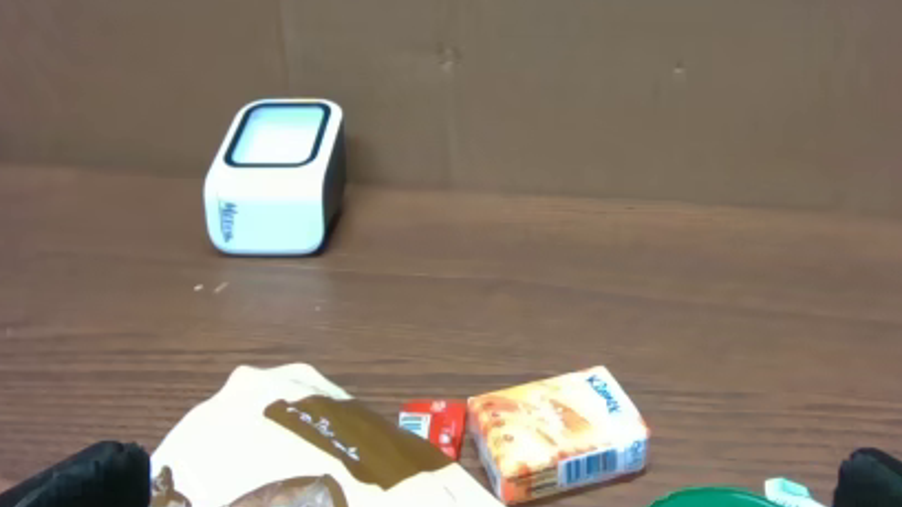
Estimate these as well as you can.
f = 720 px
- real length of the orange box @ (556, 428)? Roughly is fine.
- I'd guess 8 centimeters.
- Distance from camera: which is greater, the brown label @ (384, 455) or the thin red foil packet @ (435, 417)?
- The thin red foil packet is deeper.
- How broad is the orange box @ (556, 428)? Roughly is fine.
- Around 5 centimeters, I'd say.
